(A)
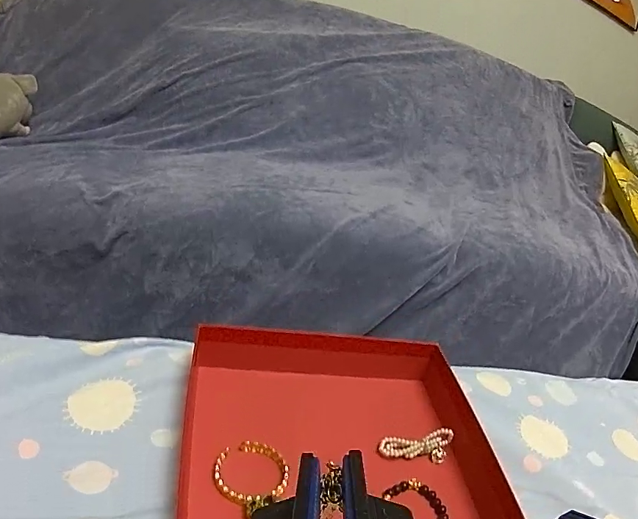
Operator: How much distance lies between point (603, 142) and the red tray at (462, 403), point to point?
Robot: 66.4 in
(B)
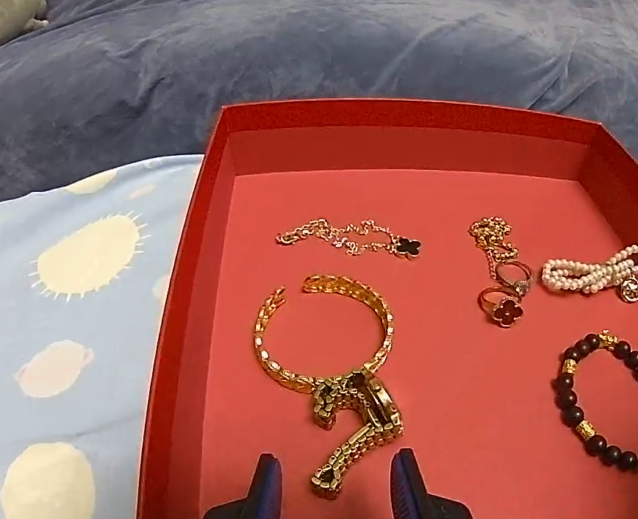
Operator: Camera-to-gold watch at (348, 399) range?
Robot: Around 6.5 in.
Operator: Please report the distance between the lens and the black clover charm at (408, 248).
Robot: 9.0 in, roughly.
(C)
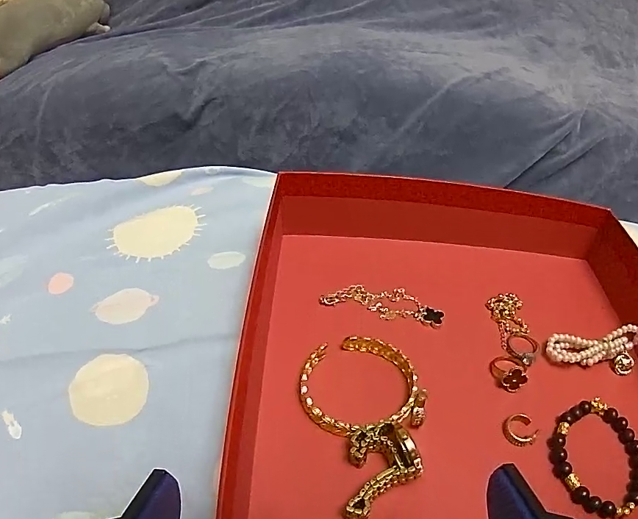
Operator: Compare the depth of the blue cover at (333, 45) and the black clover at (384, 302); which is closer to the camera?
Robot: The black clover is nearer.
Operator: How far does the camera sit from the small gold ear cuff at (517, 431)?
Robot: Close to 7.8 in.
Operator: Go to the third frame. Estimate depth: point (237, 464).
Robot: It's 5.9 in away.
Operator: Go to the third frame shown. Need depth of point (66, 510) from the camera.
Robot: The depth is 6.1 in.
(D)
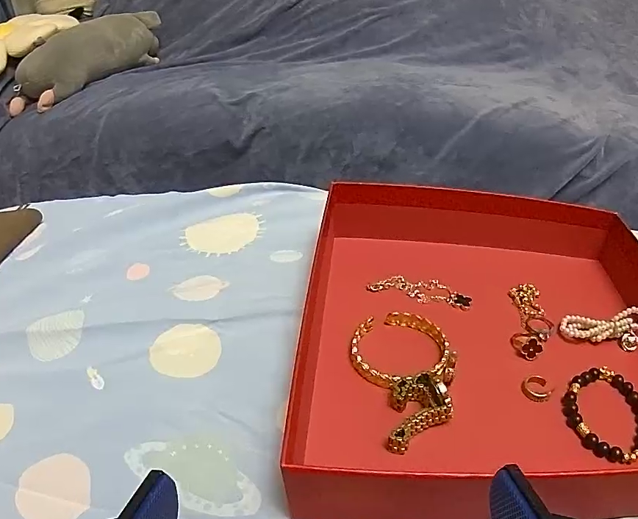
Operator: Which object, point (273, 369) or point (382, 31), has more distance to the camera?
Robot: That's point (382, 31).
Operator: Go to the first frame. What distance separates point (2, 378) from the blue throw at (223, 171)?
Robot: That's roughly 27.3 in.
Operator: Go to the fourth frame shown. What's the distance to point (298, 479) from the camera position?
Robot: Maybe 6.0 in.
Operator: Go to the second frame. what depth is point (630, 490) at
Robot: Looks like 5.1 in.
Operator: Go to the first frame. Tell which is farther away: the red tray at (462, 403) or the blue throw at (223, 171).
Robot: That's the blue throw.
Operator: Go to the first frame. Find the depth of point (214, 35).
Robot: 46.1 in, roughly.
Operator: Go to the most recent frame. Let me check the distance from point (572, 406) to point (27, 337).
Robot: Roughly 14.2 in.
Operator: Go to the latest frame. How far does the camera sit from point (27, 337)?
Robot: Looks like 10.9 in.
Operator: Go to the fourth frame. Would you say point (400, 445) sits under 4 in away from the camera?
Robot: no
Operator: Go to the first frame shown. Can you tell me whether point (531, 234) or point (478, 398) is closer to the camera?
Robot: Closer: point (478, 398)
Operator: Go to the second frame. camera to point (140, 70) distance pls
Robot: The camera is 25.4 in from point (140, 70).
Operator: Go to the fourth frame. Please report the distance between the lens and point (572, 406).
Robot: Maybe 8.5 in.
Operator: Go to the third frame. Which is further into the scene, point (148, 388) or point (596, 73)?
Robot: It's point (596, 73).
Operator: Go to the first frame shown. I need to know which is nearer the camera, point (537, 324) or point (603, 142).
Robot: Closer: point (537, 324)
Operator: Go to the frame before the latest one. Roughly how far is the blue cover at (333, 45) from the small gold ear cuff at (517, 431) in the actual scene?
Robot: Estimated: 30.7 in.
